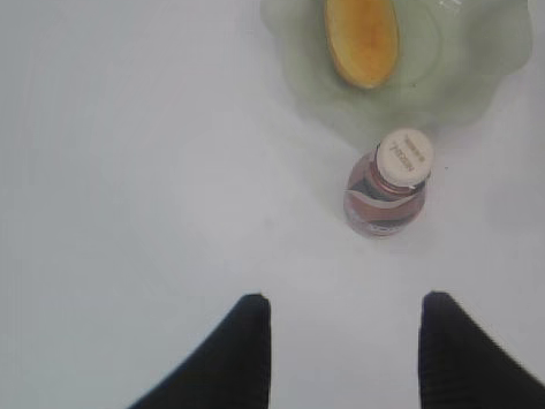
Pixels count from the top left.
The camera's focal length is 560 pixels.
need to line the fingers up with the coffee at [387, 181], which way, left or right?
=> Right
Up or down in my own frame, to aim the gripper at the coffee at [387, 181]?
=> Down
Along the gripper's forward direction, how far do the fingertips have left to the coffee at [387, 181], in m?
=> 0.206 m
